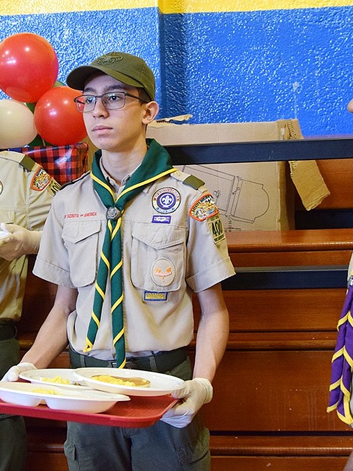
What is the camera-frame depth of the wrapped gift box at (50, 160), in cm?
293.4
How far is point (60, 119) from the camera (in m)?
2.891
